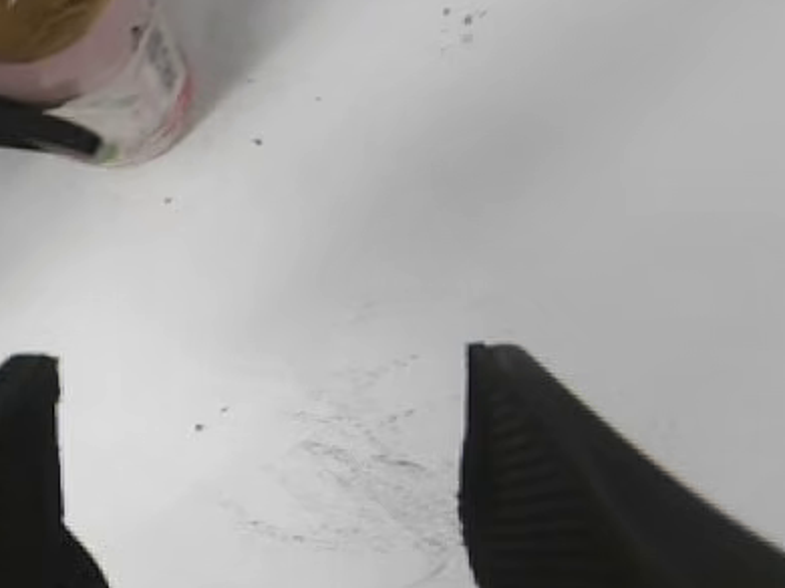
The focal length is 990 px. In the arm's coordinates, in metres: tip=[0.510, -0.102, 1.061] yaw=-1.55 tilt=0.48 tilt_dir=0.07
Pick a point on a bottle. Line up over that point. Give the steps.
Bottle: pixel (55, 5)
Where the gripper would land: (270, 315)
Offset right in the picture: about -0.048 m
Offset up in the picture: about 0.081 m
Picture right, in the arm's axes = (cos(yaw), sin(yaw)) = (cos(-1.55), sin(-1.55)) = (0.021, -1.000)
Picture up, in the arm's axes = (-sin(yaw), cos(yaw)) = (1.000, 0.021)
Move = offset right * picture right + offset up * picture up = -0.048 * (0.021, -1.000) + 0.081 * (1.000, 0.021) = (0.080, 0.050) m
New position = tip + move = (0.510, -0.102) + (0.080, 0.050) = (0.590, -0.052) m
Distance to move = sqrt(0.080^2 + 0.050^2) = 0.094 m
Lined up before moving (within 0.02 m)? 0.094 >= 0.02, so no
